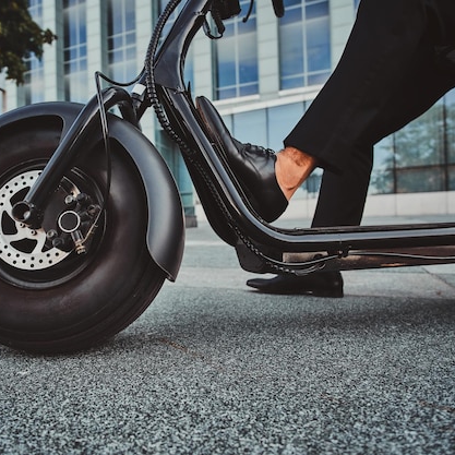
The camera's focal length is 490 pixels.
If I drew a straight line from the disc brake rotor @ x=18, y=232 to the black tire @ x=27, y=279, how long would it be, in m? 0.093 metres
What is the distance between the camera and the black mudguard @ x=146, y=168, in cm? 91.5 centimetres
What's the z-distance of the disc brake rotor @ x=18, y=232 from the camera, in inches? 36.5 inches
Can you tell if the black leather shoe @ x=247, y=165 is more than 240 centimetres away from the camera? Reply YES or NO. NO
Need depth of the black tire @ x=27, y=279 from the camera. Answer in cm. 90.6 centimetres
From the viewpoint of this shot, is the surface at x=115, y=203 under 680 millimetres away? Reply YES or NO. NO
